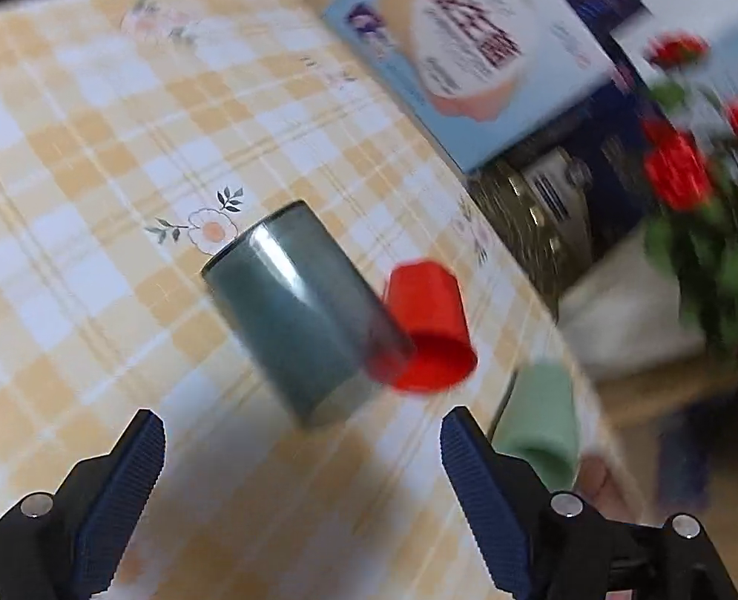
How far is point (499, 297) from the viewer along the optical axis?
1.424ft

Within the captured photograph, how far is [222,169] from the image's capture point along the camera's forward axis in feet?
0.861

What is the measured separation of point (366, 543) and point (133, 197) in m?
0.232

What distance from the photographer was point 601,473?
35.0 cm

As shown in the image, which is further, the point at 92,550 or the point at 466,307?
the point at 466,307

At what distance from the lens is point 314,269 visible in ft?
0.637

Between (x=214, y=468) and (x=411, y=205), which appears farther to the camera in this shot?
(x=411, y=205)

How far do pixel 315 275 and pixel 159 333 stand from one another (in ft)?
0.266

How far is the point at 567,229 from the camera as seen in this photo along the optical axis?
70.2cm

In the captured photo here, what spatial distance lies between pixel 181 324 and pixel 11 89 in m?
0.172

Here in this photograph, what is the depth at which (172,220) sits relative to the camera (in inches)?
8.91

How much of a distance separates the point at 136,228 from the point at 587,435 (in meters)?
0.503

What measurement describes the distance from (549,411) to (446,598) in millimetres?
151

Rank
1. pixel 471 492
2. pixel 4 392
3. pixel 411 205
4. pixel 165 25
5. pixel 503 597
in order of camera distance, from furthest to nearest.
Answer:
pixel 411 205, pixel 503 597, pixel 165 25, pixel 4 392, pixel 471 492

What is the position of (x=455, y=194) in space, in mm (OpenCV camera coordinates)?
(89, -105, 450)

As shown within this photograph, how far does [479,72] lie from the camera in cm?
46.6

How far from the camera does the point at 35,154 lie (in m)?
0.180

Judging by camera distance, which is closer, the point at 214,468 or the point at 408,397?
the point at 214,468

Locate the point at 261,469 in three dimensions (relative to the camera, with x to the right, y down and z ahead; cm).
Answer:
(-5.1, 8.4, 21.1)

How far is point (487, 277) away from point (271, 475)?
0.294m

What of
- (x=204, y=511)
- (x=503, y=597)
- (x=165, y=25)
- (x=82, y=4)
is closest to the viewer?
(x=204, y=511)

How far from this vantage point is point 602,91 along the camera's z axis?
0.531 m

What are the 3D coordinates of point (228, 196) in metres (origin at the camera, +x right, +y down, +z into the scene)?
(-0.083, -0.062, 0.259)
